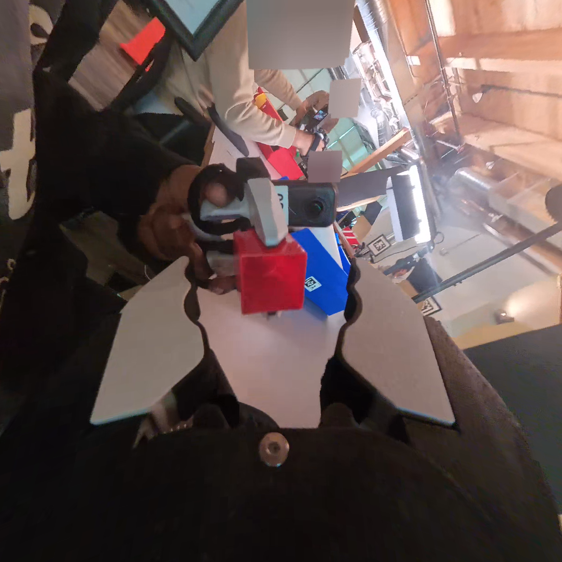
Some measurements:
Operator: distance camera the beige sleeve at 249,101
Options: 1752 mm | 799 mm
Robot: 799 mm
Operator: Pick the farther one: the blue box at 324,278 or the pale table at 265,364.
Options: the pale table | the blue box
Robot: the blue box
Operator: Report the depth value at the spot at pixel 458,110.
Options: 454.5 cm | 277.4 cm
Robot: 454.5 cm
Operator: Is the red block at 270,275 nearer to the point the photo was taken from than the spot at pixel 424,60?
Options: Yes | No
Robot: Yes
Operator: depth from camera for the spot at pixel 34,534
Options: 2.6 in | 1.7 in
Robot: 1.7 in
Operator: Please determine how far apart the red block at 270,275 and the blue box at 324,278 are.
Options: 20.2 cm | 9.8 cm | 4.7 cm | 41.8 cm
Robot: 41.8 cm
